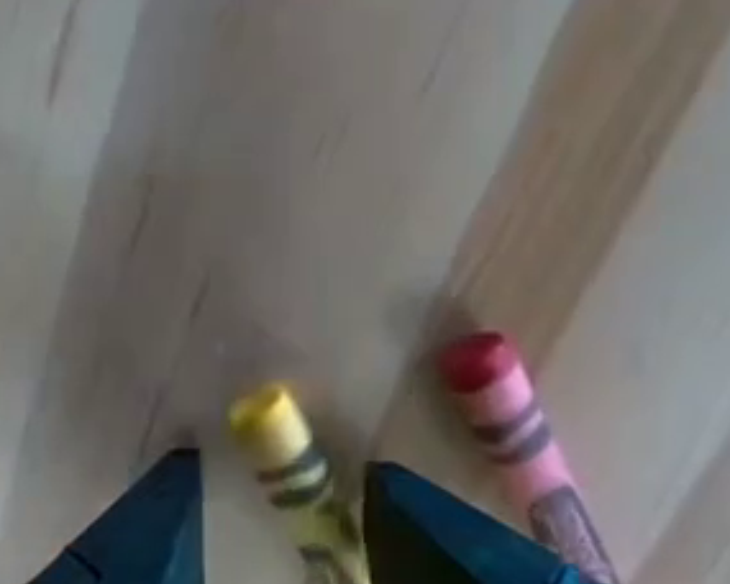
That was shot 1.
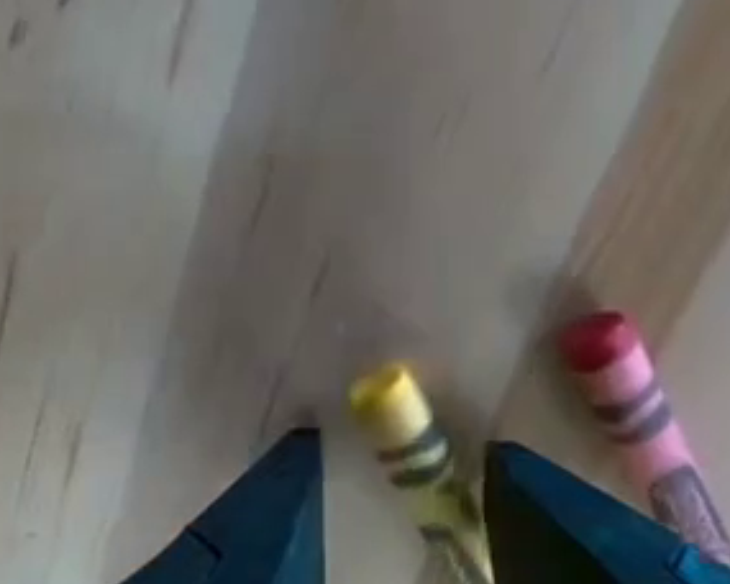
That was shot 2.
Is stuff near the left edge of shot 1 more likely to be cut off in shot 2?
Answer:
no
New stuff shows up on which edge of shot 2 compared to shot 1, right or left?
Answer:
left
